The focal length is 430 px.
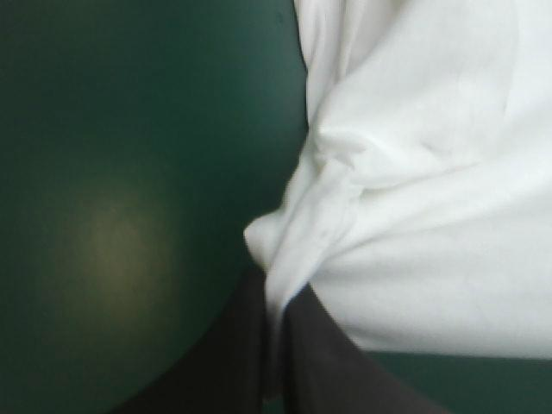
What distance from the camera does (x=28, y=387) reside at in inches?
8.06

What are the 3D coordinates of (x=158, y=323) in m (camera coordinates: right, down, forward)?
(-0.054, 0.065, 0.202)

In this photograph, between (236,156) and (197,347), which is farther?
(236,156)

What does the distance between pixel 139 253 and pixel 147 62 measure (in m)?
0.089

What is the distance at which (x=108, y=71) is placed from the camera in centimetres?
19.7

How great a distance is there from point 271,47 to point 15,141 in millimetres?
127

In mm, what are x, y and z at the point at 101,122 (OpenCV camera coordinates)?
(-79, -30, 199)

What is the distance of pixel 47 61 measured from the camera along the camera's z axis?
197mm

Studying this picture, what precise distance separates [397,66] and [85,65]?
13.8cm

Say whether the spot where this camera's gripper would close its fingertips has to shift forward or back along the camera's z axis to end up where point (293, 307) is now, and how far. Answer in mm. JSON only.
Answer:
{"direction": "back", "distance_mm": 27}

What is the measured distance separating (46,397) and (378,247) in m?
0.172

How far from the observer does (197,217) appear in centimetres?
20.0

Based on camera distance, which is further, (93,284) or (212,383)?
(93,284)

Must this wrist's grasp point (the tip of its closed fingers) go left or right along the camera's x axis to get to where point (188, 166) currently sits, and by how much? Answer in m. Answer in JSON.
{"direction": "left", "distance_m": 0.041}

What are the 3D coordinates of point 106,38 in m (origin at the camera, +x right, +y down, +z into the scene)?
(-0.075, -0.067, 0.195)

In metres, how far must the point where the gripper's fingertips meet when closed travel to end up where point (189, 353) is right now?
0.047

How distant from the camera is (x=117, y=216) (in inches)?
7.97

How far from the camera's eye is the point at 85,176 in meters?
0.200

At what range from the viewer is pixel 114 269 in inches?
8.02

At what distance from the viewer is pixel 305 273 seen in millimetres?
111

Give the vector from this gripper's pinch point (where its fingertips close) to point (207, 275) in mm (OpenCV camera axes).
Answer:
(-32, 11, 80)

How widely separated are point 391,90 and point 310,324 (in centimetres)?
12.1

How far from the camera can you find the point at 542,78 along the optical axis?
18.2 centimetres

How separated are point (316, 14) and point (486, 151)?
9.3 cm
